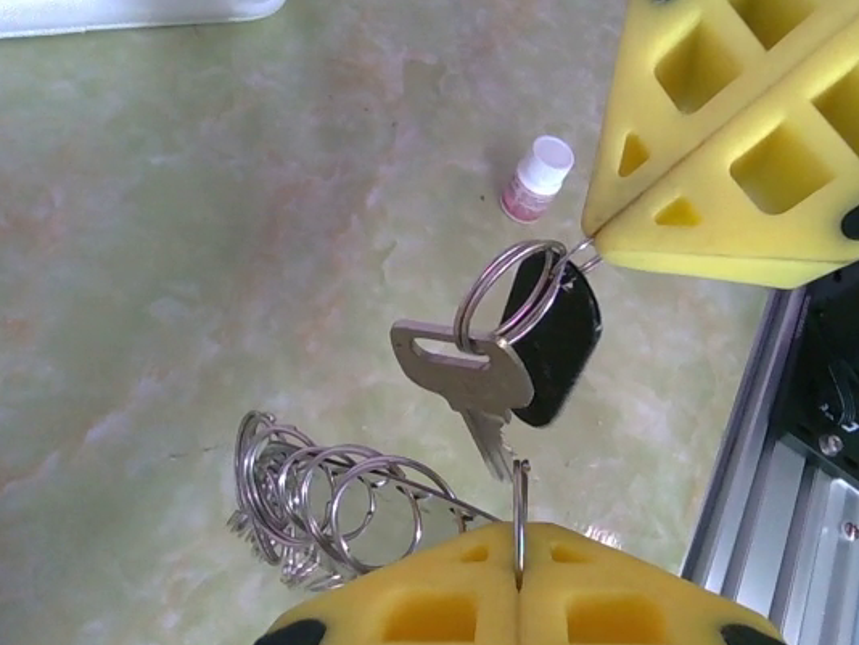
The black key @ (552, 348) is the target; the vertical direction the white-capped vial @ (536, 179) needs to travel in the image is down.
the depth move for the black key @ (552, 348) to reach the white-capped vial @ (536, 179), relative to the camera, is farther
